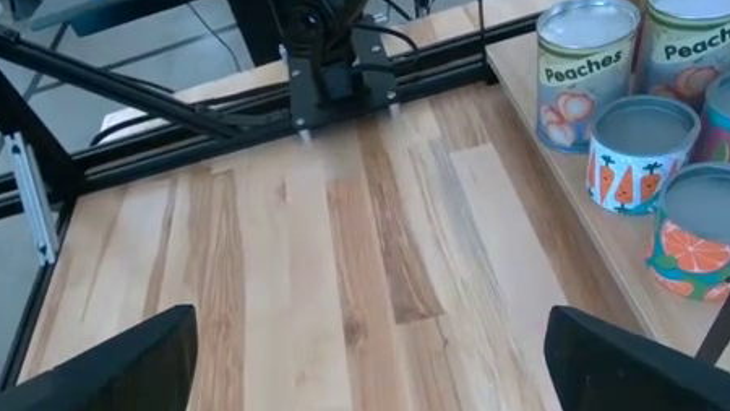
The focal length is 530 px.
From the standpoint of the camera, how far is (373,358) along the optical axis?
16.07 inches

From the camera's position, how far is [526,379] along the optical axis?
0.374m

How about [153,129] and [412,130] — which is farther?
[153,129]

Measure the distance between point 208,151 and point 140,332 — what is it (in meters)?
0.579

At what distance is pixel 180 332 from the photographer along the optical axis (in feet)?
0.297

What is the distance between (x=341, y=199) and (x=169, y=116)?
9.02 inches

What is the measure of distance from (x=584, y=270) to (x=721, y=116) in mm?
138

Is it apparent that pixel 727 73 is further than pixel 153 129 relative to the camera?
No

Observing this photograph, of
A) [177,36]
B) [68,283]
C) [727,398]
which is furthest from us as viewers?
[177,36]

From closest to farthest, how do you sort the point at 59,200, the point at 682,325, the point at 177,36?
the point at 682,325, the point at 59,200, the point at 177,36

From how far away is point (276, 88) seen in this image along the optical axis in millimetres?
696

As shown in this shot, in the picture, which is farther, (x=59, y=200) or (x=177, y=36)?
(x=177, y=36)

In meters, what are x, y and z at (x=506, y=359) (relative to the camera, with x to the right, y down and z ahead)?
(0.103, 0.113, 0.386)

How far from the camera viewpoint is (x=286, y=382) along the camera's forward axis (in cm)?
40.9

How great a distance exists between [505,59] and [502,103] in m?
0.047

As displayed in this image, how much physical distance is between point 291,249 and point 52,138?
0.331 meters

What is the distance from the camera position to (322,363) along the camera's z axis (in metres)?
0.415

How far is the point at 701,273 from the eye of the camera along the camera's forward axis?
1.068 ft

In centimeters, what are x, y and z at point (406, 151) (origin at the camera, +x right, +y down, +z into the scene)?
(4.3, -5.6, 57.0)

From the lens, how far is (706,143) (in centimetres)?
38.2

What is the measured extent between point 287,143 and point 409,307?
0.918 feet

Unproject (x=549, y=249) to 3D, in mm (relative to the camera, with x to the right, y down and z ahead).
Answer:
(151, 37, 446)

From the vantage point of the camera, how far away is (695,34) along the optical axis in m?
0.387
